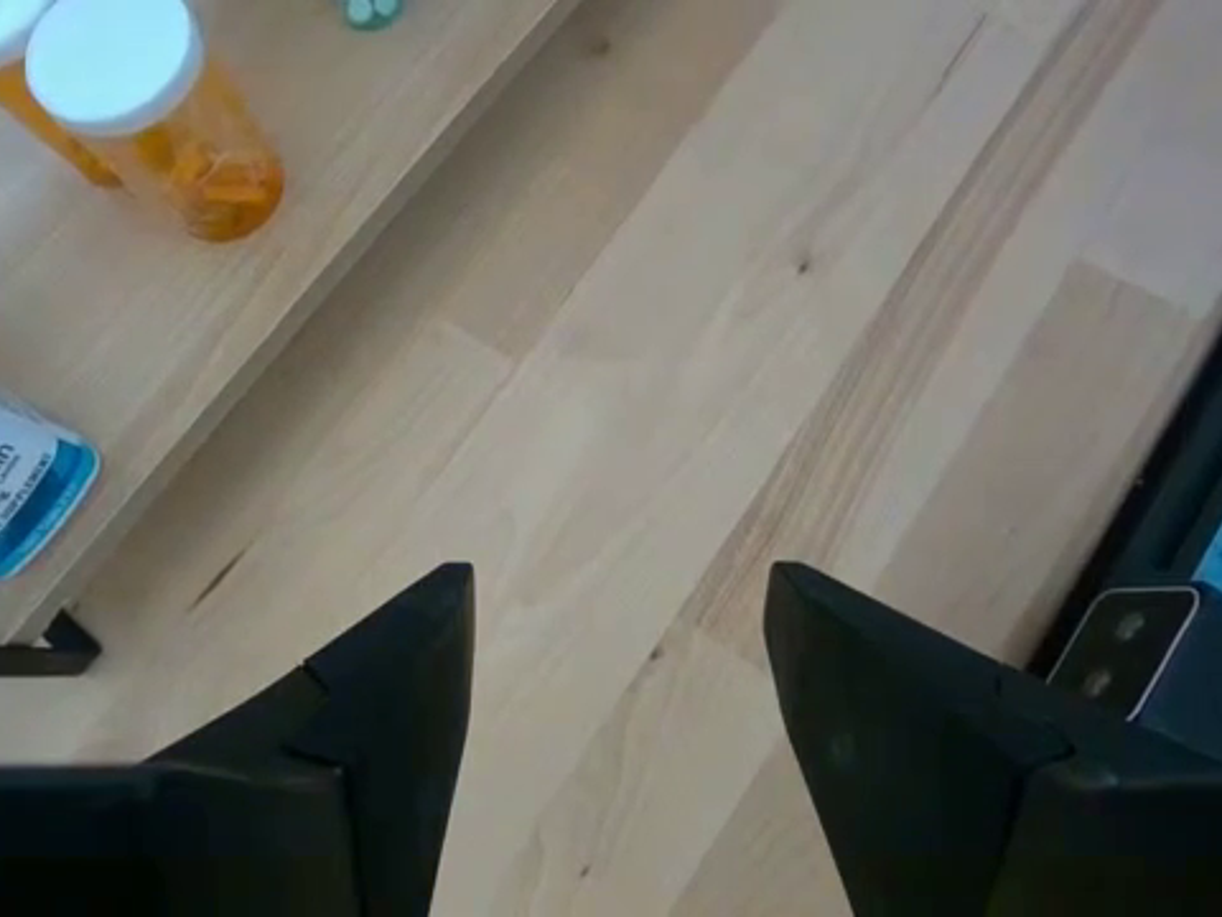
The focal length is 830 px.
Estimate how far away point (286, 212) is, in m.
0.269
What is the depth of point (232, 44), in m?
0.288
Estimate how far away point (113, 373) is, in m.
0.260
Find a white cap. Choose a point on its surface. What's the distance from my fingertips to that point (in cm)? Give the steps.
Where the fingertips would meet: at (618, 609), depth ~ 11.0 cm
White cap: at (118, 52), depth ~ 20.8 cm
Ahead = object depth - fingertip depth = 20.8 - 11.0 = 9.8 cm
Right of the fingertips ~ -11.8 cm
Down from the fingertips ~ -12.5 cm
Total distance = sqrt(ahead**2 + right**2 + down**2) = sqrt(9.8**2 + (-11.8)**2 + (-12.5)**2) = 19.8 cm
